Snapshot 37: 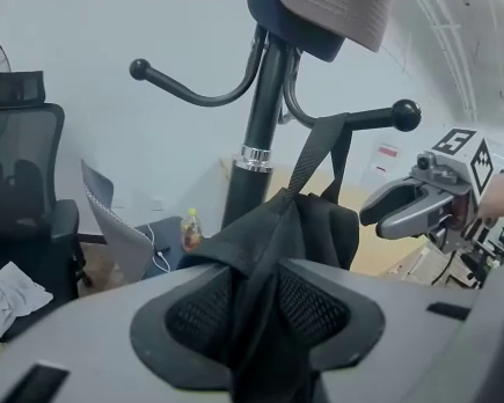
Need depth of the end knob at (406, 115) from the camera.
8.2 centimetres.
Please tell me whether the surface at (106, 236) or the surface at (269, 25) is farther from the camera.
The surface at (106, 236).
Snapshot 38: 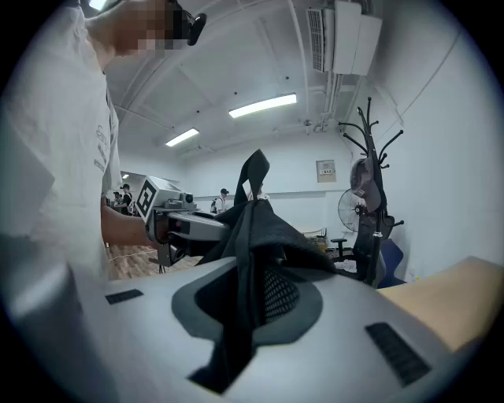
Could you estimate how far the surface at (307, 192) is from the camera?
285.3 centimetres.
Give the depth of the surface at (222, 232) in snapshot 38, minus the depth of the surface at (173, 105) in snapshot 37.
-72.2 centimetres.
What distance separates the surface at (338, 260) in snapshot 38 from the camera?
119.7 centimetres.
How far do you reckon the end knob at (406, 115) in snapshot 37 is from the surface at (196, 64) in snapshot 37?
111.9 centimetres.
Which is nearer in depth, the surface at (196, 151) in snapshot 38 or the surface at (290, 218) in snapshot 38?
The surface at (290, 218) in snapshot 38.
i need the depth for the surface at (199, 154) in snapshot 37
109.0 centimetres.
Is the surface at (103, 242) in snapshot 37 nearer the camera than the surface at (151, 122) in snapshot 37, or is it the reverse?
The surface at (151, 122) in snapshot 37.
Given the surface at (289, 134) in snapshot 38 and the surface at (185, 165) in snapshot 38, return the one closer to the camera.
The surface at (289, 134) in snapshot 38.
